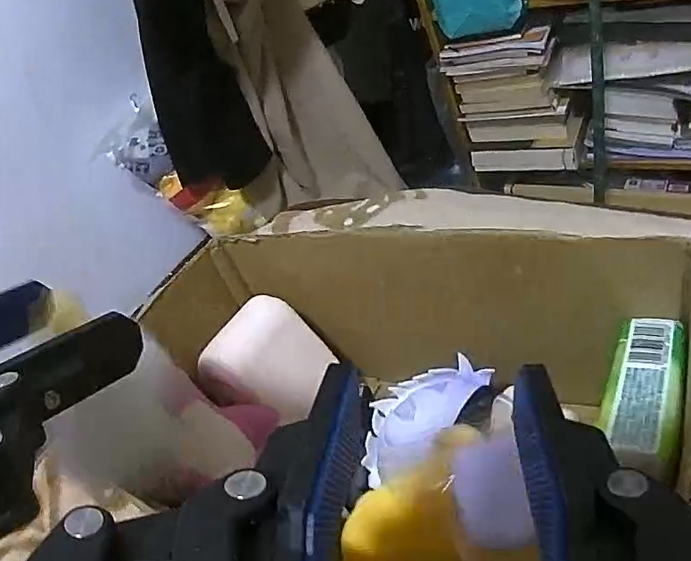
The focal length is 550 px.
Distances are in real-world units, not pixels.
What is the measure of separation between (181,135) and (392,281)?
828mm

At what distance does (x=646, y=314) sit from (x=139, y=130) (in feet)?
3.439

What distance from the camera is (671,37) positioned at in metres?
0.738

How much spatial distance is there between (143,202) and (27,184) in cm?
28.4

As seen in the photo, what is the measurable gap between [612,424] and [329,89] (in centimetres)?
91.4

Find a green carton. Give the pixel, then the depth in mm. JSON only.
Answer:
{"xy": [643, 389], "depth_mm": 165}

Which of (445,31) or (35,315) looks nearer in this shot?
(35,315)

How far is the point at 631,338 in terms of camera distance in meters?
0.191

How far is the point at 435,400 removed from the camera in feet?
0.752

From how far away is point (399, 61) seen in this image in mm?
1020

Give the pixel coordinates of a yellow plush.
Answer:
(411, 540)

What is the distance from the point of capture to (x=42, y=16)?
2.936ft

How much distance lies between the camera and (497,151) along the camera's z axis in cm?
99.8

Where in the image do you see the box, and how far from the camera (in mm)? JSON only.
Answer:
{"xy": [438, 264], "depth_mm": 234}

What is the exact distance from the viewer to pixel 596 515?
0.072m

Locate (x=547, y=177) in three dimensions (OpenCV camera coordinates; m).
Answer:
(0.382, -0.196, 0.984)

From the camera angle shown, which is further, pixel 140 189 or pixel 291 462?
pixel 140 189

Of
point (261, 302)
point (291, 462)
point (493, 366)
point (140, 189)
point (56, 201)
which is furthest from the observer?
point (140, 189)

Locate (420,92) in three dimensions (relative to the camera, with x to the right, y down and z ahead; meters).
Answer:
(0.143, -0.373, 1.040)

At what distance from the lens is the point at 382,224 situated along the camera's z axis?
0.465 m
